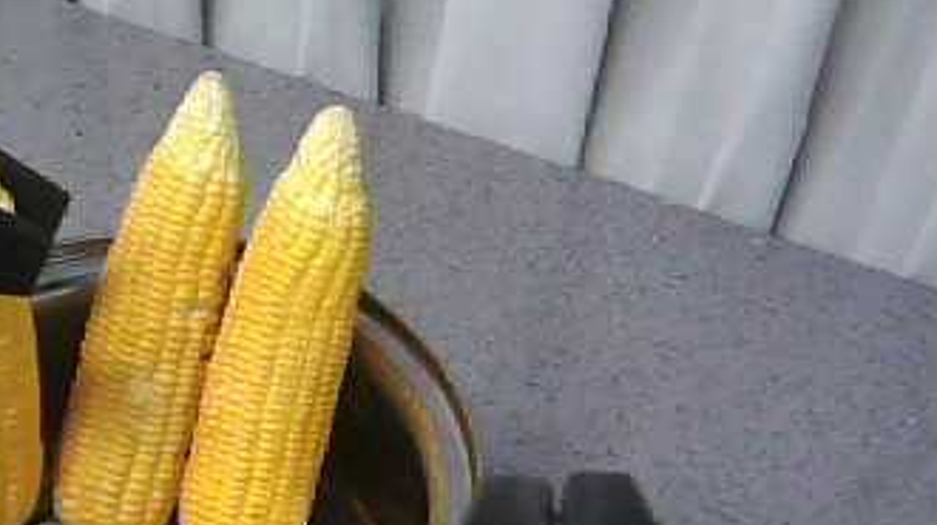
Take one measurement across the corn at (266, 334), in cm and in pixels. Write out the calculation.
Physical size ≈ 4.6 cm
Edges: (222, 324), (346, 353)
Size in the image = √((346 − 222)² + (353 − 324)²) = 127 px
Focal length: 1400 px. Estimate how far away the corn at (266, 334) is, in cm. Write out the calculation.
Distance = focal length × physical size / size in the image = 1400 × 4.6 / 127 = 50.7 cm
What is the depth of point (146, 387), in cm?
51.4
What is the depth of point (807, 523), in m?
0.66
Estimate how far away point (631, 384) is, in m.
0.71
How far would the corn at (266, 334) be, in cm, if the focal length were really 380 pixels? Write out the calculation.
Distance = focal length × physical size / size in the image = 380 × 4.6 / 127 = 13.8 cm
